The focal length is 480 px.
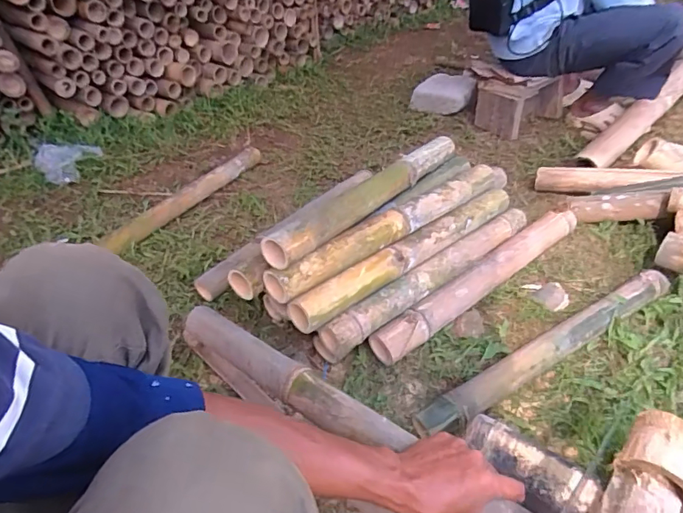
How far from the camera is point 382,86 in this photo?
7.180 feet

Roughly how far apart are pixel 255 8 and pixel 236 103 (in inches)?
19.57

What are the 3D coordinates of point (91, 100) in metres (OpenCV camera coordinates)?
(-0.913, -0.569, 1.764)

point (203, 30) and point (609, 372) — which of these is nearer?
point (609, 372)

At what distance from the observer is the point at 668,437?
0.567 metres

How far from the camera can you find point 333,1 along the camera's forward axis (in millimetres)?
2465

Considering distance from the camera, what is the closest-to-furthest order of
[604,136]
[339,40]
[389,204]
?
[389,204]
[604,136]
[339,40]

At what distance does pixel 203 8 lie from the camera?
1968 mm

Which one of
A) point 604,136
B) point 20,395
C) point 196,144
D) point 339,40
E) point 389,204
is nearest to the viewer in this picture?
point 20,395

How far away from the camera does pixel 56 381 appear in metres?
0.308

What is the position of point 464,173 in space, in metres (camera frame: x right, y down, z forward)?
(0.279, -0.188, 1.100)

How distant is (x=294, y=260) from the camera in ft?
2.600

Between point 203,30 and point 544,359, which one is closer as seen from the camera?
point 544,359

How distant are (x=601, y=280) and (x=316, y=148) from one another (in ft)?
3.225

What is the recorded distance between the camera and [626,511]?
0.516 meters

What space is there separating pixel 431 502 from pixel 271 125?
1555 millimetres

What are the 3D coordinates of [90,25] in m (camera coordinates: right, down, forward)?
(-0.874, -0.804, 1.683)

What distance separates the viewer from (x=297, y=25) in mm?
2302

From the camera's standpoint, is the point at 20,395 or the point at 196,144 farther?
the point at 196,144

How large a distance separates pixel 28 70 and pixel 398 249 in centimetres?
158.2

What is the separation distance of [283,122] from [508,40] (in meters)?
0.831

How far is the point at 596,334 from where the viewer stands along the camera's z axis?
0.908 metres

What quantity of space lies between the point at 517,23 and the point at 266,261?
1.222 m
